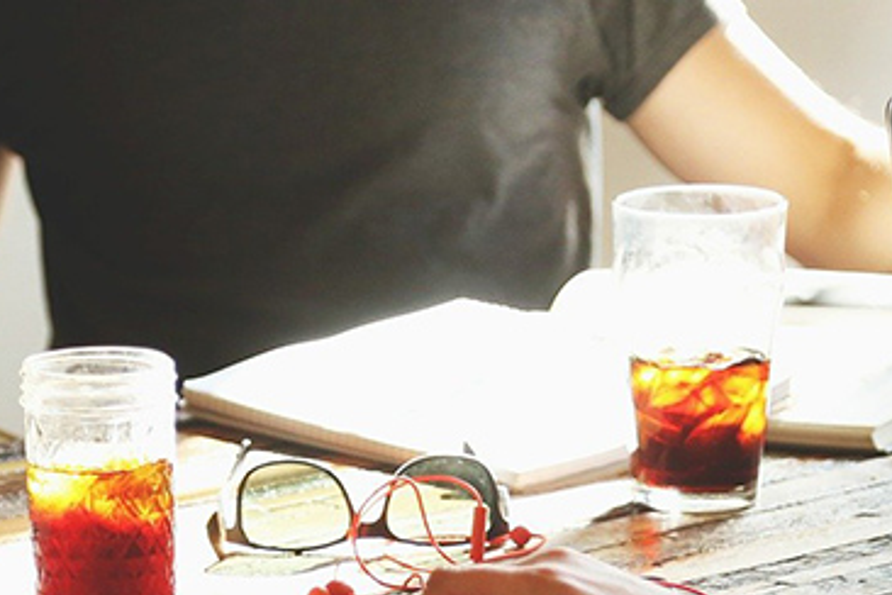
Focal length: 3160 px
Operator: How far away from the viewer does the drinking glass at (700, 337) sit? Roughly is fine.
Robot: 1.4 meters.
